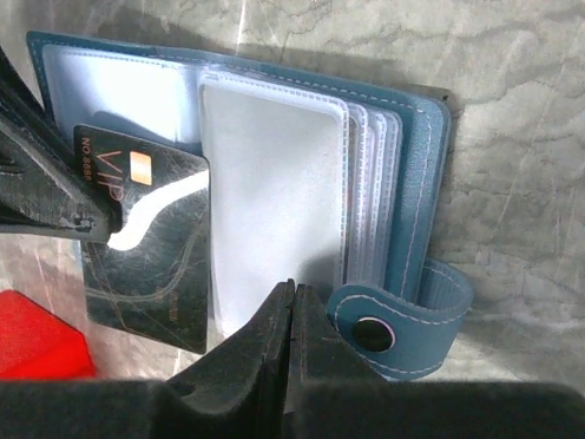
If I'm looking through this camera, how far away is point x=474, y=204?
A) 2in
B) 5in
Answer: B) 5in
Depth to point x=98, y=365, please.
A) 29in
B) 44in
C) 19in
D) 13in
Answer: D) 13in
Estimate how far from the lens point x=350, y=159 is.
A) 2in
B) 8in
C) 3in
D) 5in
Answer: D) 5in
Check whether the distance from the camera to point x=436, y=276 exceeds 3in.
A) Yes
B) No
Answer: A) Yes
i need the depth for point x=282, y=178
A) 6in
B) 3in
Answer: A) 6in
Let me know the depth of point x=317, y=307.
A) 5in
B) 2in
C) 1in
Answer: A) 5in
